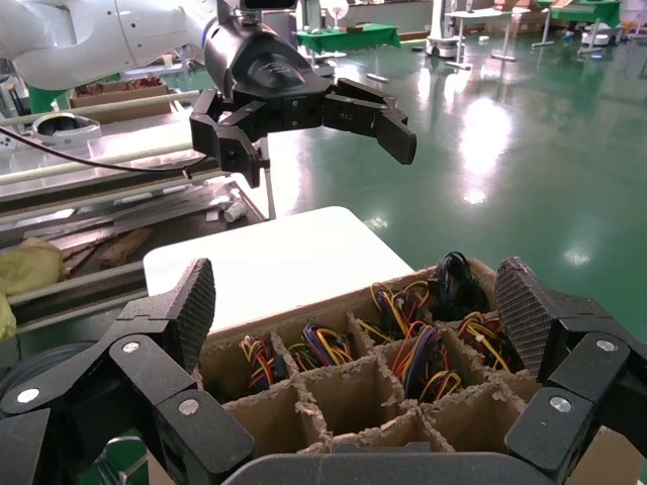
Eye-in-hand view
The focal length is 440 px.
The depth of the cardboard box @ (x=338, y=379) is 47 cm.
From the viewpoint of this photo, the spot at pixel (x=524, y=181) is 294 cm away.
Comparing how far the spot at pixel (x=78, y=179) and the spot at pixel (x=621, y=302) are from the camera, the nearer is the spot at pixel (x=78, y=179).
